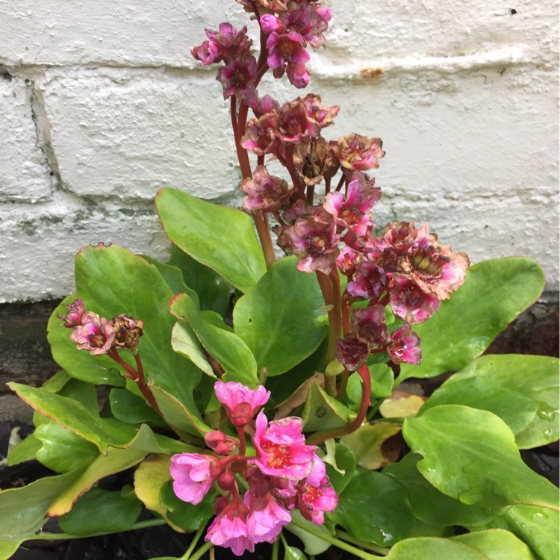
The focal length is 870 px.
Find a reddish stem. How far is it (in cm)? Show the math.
Pixel: (357, 420)
Opposite edges: (316, 444), (370, 378)
Span in the image = √((370 − 316)² + (444 − 378)²) = 85 px
Actual span ≈ 3.9 cm
Distance from the camera = focal length × actual span / span in the image = 870 × 3.9 / 85 = 39.9 cm
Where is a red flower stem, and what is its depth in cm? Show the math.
Pixel: (331, 327)
Opposite edges: (324, 273), (333, 396)
Span in the image = √((333 − 324)² + (396 − 273)²) = 123 px
Actual span ≈ 5.4 cm
Distance from the camera = focal length × actual span / span in the image = 870 × 5.4 / 123 = 38.2 cm
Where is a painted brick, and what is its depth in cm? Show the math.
Pixel: (140, 132)
Opposite edges: (47, 114), (234, 150)
Span in the image = √((234 − 47)² + (150 − 114)²) = 190 px
Actual span ≈ 10.2 cm
Distance from the camera = focal length × actual span / span in the image = 870 × 10.2 / 190 = 46.7 cm
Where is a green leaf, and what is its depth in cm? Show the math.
Pixel: (476, 314)
Opposite edges: (399, 381), (532, 260)
Span in the image = √((532 − 399)² + (381 − 260)²) = 180 px
Actual span ≈ 9.7 cm
Distance from the camera = focal length × actual span / span in the image = 870 × 9.7 / 180 = 46.9 cm
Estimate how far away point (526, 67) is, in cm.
49.0
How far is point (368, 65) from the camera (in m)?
0.473
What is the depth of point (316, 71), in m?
0.466
